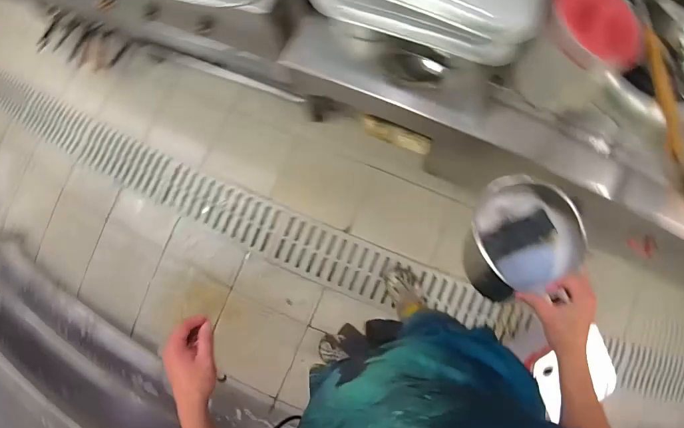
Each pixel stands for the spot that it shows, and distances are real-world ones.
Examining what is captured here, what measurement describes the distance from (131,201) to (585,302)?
157.1 centimetres

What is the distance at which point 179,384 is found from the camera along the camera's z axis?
45.3cm

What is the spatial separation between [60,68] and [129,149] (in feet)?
2.02

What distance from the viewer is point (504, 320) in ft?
4.50

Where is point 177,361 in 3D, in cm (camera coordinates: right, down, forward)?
(-20.5, 18.8, 46.2)

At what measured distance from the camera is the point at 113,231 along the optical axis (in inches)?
58.88

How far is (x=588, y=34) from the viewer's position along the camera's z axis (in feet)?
1.61

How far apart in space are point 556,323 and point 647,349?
136.6 centimetres

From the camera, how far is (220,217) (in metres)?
1.47

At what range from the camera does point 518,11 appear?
500 mm

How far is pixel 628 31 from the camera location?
493 millimetres

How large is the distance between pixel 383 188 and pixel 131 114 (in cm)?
108.1

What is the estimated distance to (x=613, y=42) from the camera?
1.610ft

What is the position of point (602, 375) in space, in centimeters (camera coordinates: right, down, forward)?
(75.7, 49.7, 96.5)

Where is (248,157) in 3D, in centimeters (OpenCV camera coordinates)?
(-34.7, -20.5, 147.7)

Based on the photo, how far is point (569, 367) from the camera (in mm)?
443
